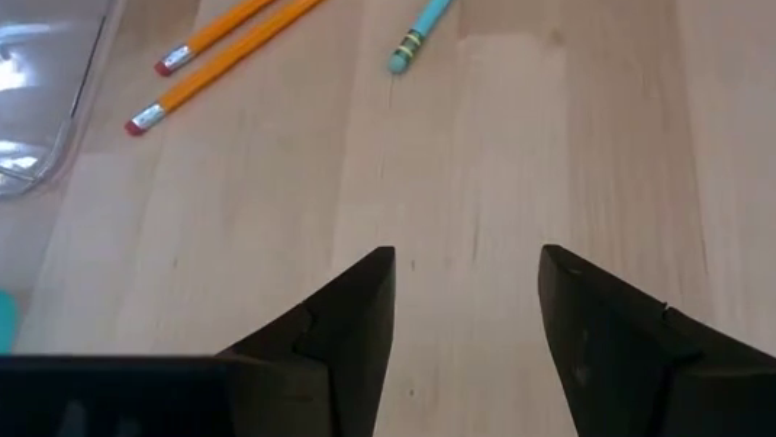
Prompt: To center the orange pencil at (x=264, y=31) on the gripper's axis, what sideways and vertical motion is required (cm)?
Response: 8.9 left; 5.0 up

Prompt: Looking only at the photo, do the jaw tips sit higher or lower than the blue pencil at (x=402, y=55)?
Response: Lower.

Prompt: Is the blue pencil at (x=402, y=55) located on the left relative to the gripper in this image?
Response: Yes.

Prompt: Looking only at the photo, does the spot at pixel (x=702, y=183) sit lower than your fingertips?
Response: No.

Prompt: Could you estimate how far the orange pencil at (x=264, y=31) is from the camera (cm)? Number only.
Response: 22.8

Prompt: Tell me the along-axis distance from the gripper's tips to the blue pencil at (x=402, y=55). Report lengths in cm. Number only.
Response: 12.1

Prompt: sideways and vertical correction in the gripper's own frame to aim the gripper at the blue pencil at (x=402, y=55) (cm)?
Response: 2.1 left; 4.0 up

